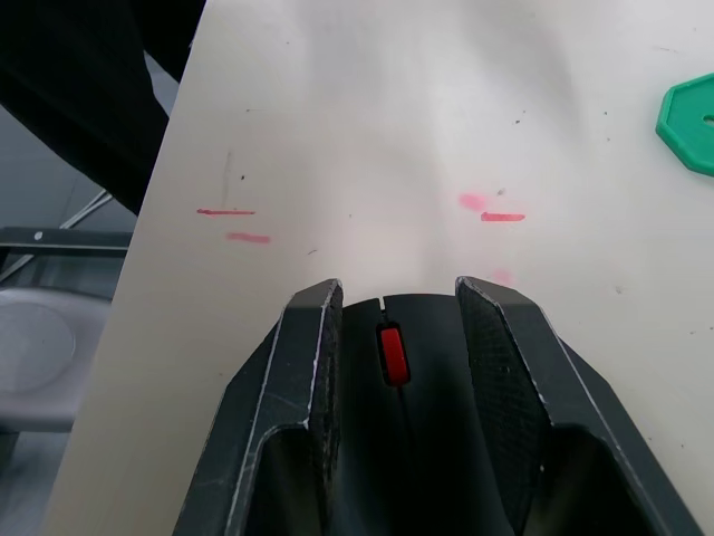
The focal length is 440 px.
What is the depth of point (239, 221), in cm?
15.2
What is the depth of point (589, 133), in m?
0.155
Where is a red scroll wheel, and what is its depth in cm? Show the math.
Pixel: (389, 353)
Endpoints: (388, 328), (400, 387)
Apparent size = sqrt((400 - 388)^2 + (387 - 328)^2) = 60 px
Physical size: about 1.4 cm
Distance from the camera = focal length * physical size / apparent size = 440 * 1.4 / 60 = 10.3 cm
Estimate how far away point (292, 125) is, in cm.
17.0
